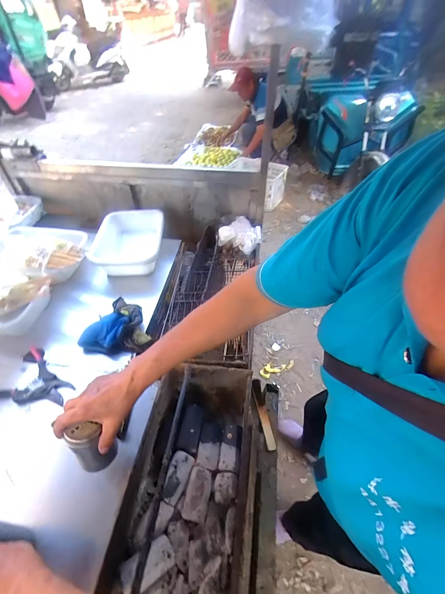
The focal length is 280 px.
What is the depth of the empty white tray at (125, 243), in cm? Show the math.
Edges: (90, 246), (160, 246)
Physical size ~ 23.6 cm
Size in pixels = 160 - 90 = 70 px
Distance from the camera = focal length * physical size / size in pixels = 280 * 23.6 / 70 = 94.4 cm
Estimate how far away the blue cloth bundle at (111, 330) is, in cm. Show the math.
Edges: (78, 339), (153, 339)
Physical size ~ 19.5 cm
Size in pixels = 153 - 78 = 75 px
Distance from the camera = focal length * physical size / size in pixels = 280 * 19.5 / 75 = 72.8 cm
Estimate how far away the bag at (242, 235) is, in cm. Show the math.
Edges: (217, 235), (261, 235)
Physical size ~ 15.8 cm
Size in pixels = 261 - 217 = 44 px
Distance from the camera = focal length * physical size / size in pixels = 280 * 15.8 / 44 = 100.5 cm
